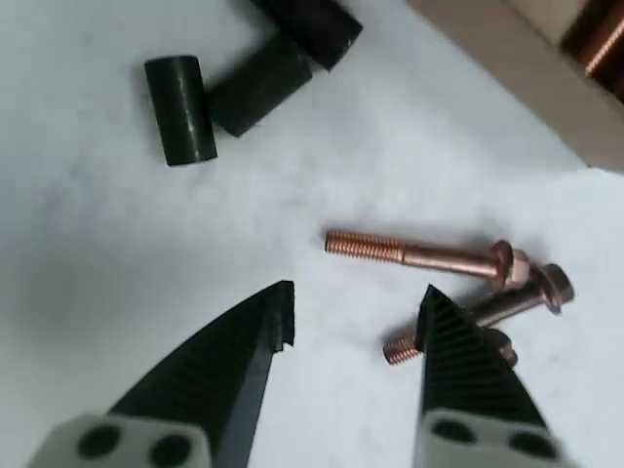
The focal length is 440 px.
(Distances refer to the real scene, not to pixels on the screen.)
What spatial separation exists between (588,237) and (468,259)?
0.052 metres

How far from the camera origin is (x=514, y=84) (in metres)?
0.148

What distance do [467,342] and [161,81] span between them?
119 mm

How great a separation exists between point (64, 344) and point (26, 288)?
28 millimetres

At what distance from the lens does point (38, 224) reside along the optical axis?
0.553 ft

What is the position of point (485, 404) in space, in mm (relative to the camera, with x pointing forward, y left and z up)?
(86, -32, -33)

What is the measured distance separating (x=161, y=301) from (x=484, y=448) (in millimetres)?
140

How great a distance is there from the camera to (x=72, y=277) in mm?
174

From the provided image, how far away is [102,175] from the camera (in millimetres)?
164

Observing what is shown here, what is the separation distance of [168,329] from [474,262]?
0.124m

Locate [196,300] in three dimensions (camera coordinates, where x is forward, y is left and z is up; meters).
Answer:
(0.178, 0.050, -0.027)

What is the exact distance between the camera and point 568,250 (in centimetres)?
17.3

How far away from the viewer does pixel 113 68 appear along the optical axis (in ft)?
0.504

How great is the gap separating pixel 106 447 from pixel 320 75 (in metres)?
0.128

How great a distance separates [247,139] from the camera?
0.160m

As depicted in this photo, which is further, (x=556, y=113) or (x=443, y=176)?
(x=443, y=176)

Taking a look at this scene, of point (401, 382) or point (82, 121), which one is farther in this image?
point (401, 382)

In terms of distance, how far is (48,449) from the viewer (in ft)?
0.227

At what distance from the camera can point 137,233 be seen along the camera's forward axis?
6.69 inches

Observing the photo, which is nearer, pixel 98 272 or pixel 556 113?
pixel 556 113

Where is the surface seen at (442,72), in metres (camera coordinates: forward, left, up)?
(0.155, -0.042, 0.057)
